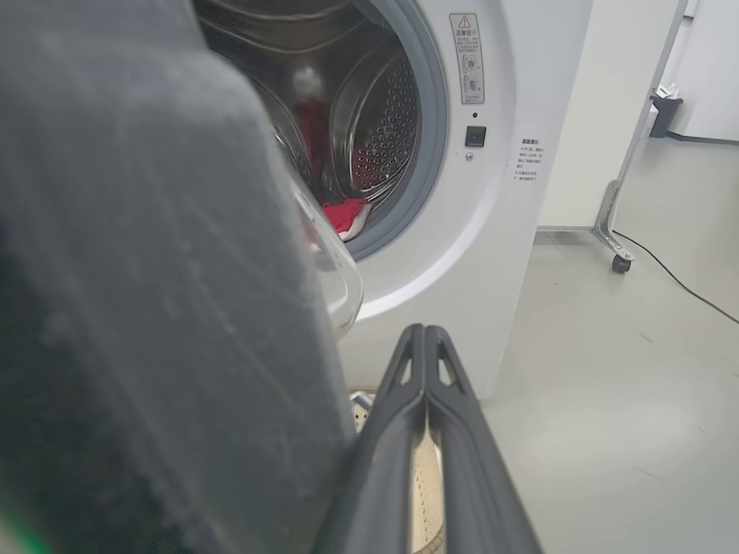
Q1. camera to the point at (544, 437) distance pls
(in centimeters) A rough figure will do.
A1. Around 56 cm

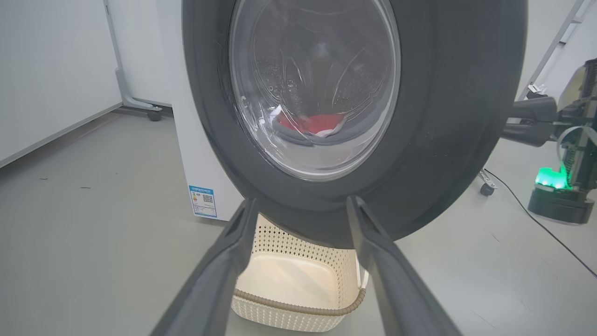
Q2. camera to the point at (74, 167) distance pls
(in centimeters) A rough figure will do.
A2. Around 70 cm

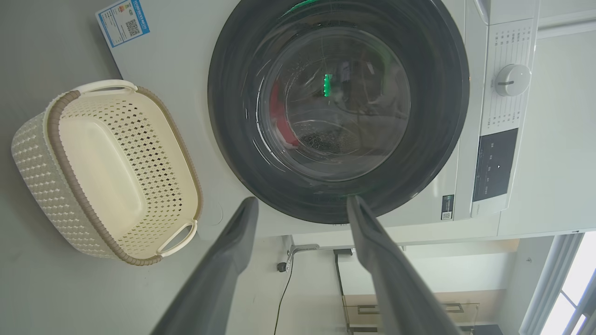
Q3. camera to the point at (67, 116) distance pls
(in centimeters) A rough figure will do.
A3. Around 34 cm

